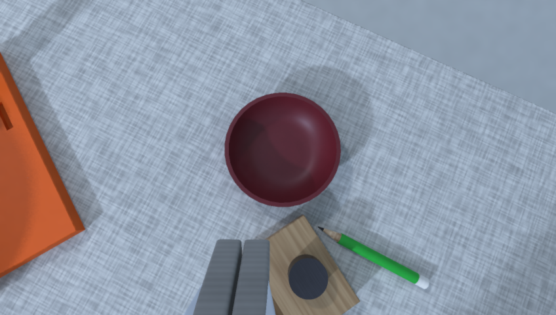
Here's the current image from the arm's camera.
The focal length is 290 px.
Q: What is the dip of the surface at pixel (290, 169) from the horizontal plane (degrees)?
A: About 0 deg
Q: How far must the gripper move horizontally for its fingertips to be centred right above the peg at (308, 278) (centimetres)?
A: About 4.5 centimetres
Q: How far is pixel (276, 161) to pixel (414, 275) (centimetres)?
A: About 12.9 centimetres
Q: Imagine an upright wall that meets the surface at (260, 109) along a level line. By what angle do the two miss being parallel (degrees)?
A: About 33 deg
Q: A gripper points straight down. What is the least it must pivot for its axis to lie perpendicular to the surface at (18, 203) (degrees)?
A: About 0 deg
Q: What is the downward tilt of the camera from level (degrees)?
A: About 81 deg
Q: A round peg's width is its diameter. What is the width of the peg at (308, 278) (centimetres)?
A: About 2.5 centimetres
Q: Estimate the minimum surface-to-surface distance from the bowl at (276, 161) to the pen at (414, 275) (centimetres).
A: About 2.6 centimetres
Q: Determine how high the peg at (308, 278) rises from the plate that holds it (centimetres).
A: About 1.4 centimetres
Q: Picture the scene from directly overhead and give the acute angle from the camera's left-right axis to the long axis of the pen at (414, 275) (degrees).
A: About 27 deg
